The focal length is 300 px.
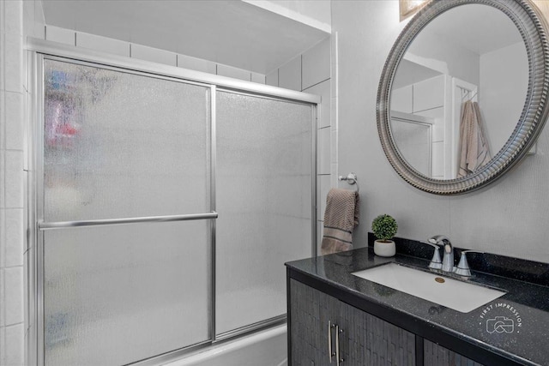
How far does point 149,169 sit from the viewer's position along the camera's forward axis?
1356 millimetres

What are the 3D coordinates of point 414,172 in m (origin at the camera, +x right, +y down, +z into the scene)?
(0.61, -0.04, 1.29)

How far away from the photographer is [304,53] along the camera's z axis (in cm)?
196

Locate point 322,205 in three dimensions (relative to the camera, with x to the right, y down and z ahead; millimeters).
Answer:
(300, 141, 1877)

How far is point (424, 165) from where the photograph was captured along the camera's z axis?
4.13 feet

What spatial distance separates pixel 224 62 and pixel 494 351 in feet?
6.84

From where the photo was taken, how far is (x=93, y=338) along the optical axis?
1.26 metres

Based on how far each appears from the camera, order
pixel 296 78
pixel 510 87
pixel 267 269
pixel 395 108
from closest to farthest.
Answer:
pixel 510 87, pixel 395 108, pixel 267 269, pixel 296 78

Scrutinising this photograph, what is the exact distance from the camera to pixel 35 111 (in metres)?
1.11

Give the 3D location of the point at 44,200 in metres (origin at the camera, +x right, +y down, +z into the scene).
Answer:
(-0.88, 0.07, 1.14)

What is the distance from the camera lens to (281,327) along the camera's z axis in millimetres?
1701

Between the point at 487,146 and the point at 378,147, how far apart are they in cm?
49

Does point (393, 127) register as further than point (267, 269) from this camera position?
No

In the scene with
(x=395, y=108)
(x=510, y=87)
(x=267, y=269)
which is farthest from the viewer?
(x=267, y=269)

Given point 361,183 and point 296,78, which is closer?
point 361,183

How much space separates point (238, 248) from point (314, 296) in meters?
0.64

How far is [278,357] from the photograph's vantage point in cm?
167

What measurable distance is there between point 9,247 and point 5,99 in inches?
18.2

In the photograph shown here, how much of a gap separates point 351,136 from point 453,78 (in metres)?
0.57

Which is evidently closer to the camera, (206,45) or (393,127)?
(393,127)

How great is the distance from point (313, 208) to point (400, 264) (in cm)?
74

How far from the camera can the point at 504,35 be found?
1.03 meters

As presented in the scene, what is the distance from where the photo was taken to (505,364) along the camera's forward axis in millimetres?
586
